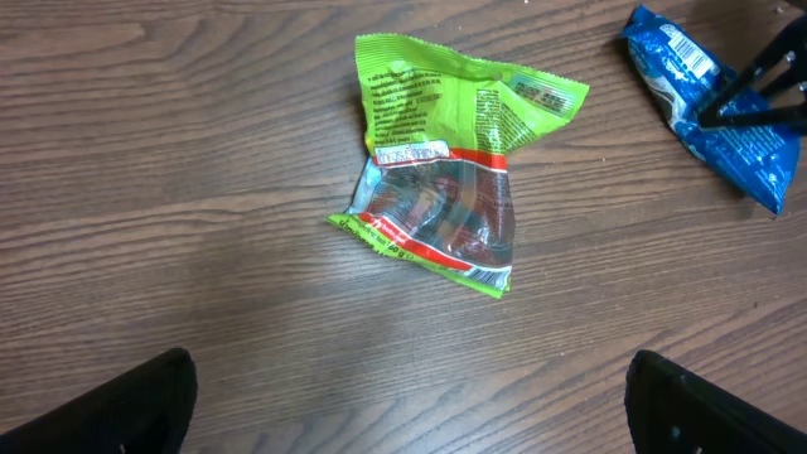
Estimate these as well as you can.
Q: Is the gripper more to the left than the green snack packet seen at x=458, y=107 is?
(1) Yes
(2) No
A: (1) Yes
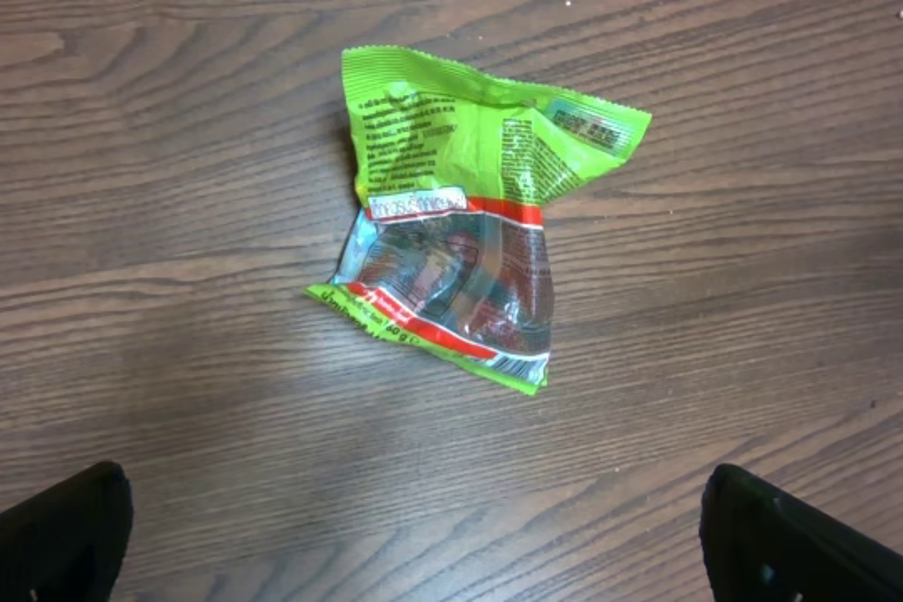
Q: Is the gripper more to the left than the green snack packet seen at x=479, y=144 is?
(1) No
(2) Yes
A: (2) Yes
